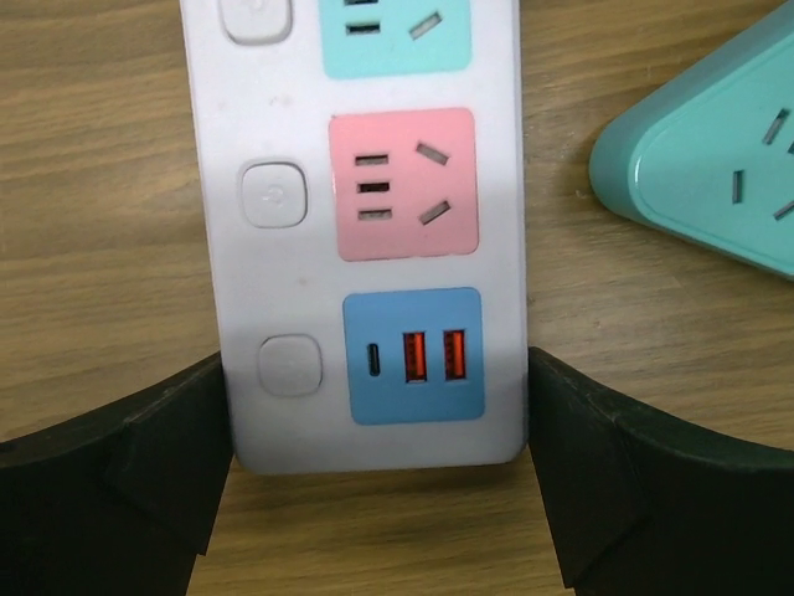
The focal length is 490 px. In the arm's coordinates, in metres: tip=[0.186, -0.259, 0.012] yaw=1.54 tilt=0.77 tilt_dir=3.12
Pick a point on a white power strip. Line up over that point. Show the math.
White power strip: at (360, 121)
Where the gripper would land: (381, 357)
Offset right in the image ≈ -0.002 m
Offset up in the image ≈ 0.062 m
Image right, in the arm's axes = (cos(yaw), sin(yaw)) = (cos(1.54), sin(1.54)) = (0.031, 1.000)
Image up, in the arm's axes = (-sin(yaw), cos(yaw)) = (-1.000, 0.031)
Move = offset right × image right + offset up × image up = -0.002 × (0.031, 1.000) + 0.062 × (-1.000, 0.031) = (-0.062, 0.000) m
Goal = tip + move = (0.186, -0.259) + (-0.062, 0.000) = (0.124, -0.259) m
Distance to move = √((-0.062)² + 0.000²) = 0.062 m
Lined up to begin with (within 0.02 m)? 0.062 ≥ 0.02, so no
